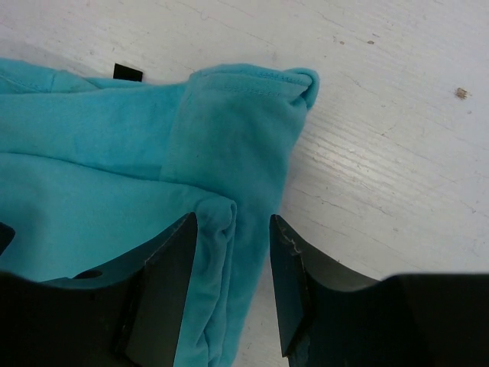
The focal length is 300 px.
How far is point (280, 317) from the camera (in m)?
0.11
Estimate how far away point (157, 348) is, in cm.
8.6
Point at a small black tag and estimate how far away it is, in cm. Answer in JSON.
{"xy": [124, 73], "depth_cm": 17.9}
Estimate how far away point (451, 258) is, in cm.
17.2
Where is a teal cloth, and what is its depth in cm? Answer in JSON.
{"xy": [108, 160], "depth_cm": 17.4}
